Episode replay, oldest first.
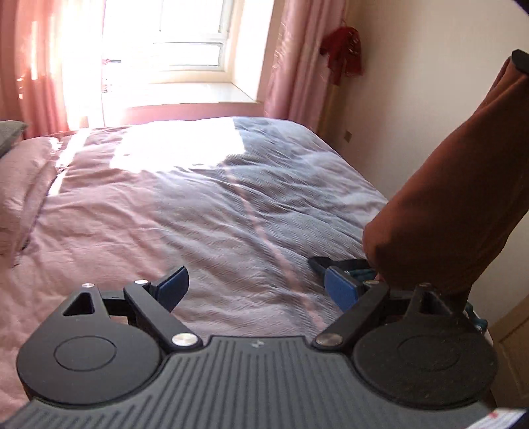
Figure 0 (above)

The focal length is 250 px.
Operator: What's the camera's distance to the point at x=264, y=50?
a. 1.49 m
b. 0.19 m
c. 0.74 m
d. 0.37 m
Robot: a
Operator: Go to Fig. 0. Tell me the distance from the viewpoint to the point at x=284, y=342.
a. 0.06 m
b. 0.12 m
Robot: a
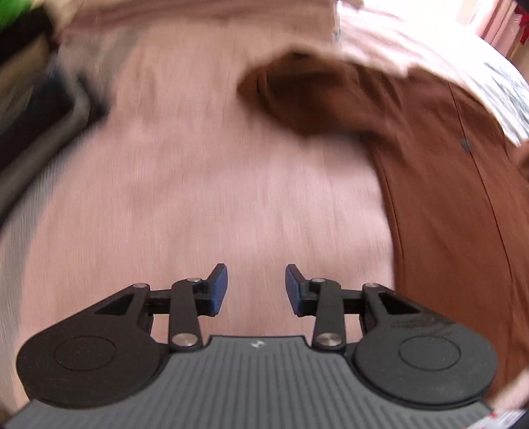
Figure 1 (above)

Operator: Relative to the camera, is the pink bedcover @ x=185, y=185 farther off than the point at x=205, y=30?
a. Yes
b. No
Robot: b
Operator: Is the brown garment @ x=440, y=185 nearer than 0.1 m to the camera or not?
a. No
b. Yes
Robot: a
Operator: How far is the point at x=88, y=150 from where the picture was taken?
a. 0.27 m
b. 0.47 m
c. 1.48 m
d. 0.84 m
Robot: a
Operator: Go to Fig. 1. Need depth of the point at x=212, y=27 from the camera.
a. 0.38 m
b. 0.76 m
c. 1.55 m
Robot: a
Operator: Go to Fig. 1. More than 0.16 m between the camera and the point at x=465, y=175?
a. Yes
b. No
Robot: a
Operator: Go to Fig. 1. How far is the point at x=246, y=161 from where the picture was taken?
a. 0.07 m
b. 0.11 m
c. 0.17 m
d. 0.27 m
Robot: d
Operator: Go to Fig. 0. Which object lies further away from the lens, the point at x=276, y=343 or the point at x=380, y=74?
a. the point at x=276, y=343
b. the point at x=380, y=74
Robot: b
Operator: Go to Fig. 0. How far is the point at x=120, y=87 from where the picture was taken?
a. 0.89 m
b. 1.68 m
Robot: b
